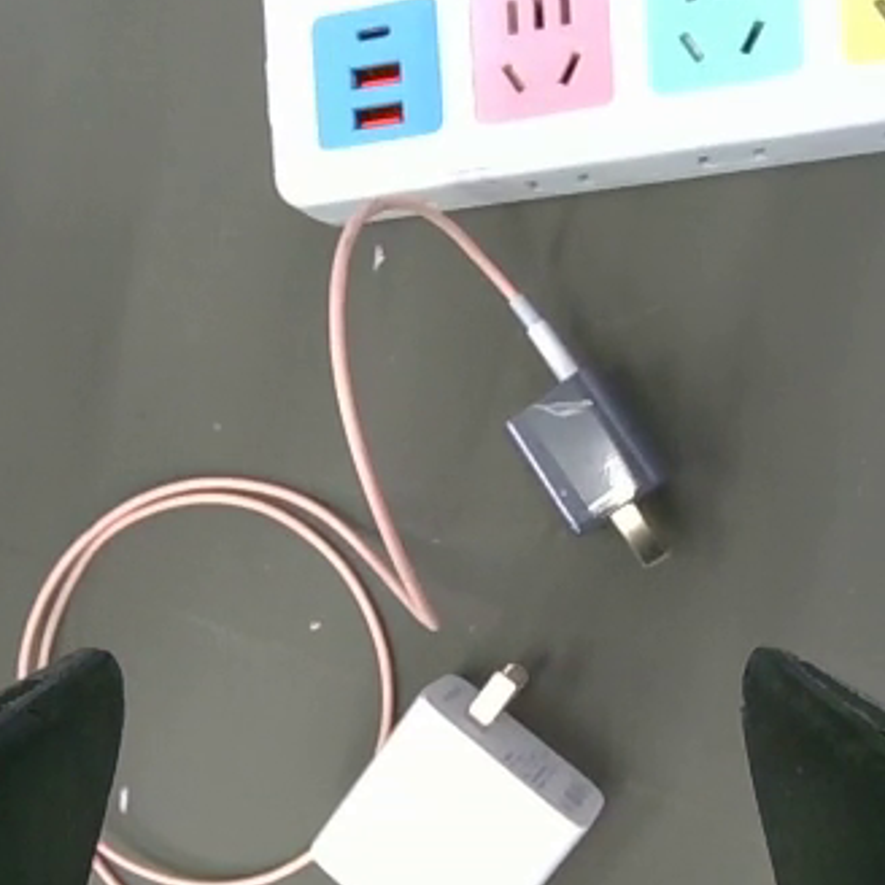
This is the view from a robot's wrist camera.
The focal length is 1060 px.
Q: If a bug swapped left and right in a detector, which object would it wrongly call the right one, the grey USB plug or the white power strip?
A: The grey USB plug
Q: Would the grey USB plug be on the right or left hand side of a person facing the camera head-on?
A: Left
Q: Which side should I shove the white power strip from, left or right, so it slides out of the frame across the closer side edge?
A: Left
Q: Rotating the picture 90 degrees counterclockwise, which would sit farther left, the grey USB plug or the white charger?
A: The grey USB plug
